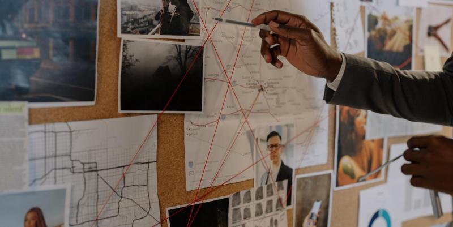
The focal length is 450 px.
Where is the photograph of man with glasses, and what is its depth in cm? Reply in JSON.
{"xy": [276, 163], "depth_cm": 81.6}
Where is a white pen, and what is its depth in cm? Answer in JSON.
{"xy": [243, 24], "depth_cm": 67.7}
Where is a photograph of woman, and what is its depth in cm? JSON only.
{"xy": [355, 148], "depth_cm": 92.9}
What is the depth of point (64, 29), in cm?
62.2
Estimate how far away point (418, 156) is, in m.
0.704
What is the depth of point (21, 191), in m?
0.616
